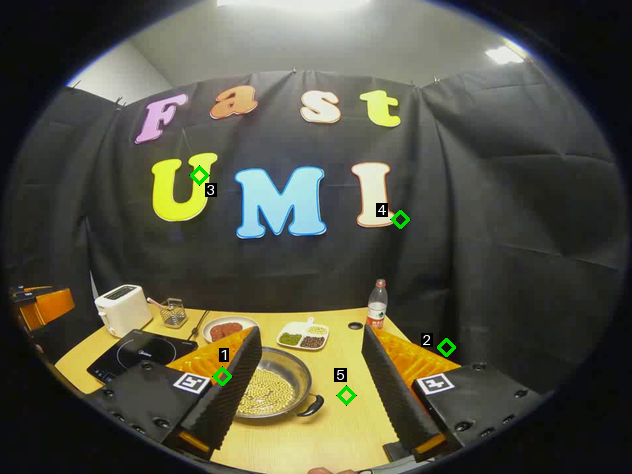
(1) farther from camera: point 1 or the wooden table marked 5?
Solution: wooden table marked 5
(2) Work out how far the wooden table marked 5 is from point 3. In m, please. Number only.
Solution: 0.959
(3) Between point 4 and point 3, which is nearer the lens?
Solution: point 3
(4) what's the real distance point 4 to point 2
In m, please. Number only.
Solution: 0.736
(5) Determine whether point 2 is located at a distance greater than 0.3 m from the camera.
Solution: Yes
